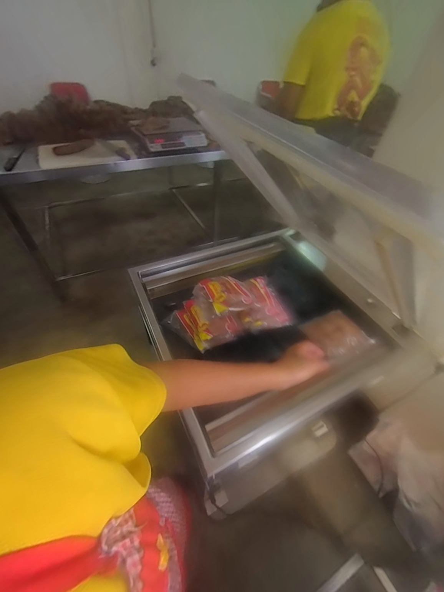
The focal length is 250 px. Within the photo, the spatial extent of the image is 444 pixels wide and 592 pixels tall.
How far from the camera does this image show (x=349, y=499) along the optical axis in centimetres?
106.5

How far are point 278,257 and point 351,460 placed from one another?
981mm

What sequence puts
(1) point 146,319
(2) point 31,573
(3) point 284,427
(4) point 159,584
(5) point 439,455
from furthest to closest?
(5) point 439,455
(1) point 146,319
(3) point 284,427
(4) point 159,584
(2) point 31,573

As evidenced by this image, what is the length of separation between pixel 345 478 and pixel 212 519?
0.595m

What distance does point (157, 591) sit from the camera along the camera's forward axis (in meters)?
0.179

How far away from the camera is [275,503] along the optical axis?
3.684ft

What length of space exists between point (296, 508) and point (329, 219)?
119.6cm

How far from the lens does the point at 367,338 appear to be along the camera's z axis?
2.170 ft

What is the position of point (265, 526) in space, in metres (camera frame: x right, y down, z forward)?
(0.186, 0.979, 1.063)

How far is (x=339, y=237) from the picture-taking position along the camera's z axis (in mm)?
856

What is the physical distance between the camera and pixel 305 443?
1.115 meters

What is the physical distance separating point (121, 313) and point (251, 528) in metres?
1.395

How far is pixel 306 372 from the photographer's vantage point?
42.3 cm

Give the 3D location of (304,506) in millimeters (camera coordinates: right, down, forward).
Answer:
(356, 904, 1078)

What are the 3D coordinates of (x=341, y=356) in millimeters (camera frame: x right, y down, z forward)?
(294, 150, 617)

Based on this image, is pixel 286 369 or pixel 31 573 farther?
pixel 286 369

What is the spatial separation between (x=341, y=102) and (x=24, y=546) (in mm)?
1767

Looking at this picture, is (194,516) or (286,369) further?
(194,516)

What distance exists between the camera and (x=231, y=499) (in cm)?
101.9

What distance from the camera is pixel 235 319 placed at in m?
0.626

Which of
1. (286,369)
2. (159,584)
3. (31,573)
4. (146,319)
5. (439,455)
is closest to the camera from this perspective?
(31,573)

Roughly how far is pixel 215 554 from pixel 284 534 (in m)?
0.298

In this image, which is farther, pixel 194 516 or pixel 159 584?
pixel 194 516
